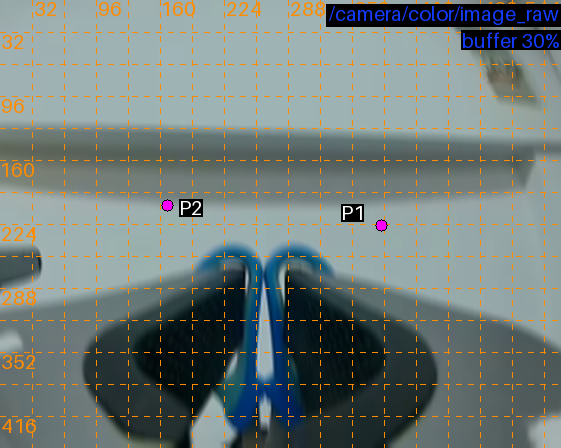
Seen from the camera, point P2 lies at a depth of 0.721 m.
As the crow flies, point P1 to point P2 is 0.650 m.
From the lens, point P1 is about 0.800 m away.
